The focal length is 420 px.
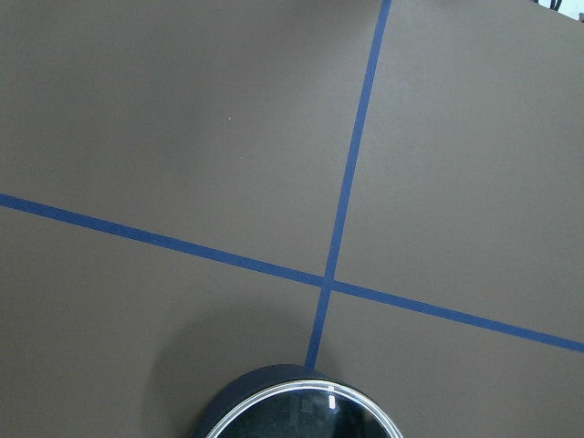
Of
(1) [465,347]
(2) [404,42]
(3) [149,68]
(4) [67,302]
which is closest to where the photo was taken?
(4) [67,302]

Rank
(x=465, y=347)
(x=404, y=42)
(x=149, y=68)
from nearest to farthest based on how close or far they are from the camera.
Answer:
(x=149, y=68) < (x=465, y=347) < (x=404, y=42)

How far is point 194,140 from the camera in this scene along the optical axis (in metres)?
0.404

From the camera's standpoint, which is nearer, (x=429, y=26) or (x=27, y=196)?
(x=27, y=196)

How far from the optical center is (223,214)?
0.401 m

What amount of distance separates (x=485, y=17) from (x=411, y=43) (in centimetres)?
10.8

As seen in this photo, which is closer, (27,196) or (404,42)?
(27,196)

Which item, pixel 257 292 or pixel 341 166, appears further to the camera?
pixel 341 166

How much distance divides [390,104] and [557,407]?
0.373 m

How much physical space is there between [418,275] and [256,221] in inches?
6.93

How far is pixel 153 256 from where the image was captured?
0.382 m

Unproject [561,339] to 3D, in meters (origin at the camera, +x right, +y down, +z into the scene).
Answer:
(0.298, 0.132, 0.466)

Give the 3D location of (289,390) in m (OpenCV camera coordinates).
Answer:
(-0.002, 0.124, 0.310)

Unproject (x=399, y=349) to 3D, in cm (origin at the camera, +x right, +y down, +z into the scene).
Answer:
(10.7, 12.8, 42.3)

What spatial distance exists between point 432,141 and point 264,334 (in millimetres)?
271

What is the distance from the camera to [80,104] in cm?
38.4

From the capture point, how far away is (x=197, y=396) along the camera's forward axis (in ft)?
1.229

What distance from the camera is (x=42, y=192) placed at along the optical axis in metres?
0.367

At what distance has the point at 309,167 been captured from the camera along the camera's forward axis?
42.6 cm

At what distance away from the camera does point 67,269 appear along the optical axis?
36.4 centimetres

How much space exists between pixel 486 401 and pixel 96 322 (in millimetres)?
389

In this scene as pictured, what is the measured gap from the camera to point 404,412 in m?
0.415

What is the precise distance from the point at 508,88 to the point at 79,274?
1.631ft
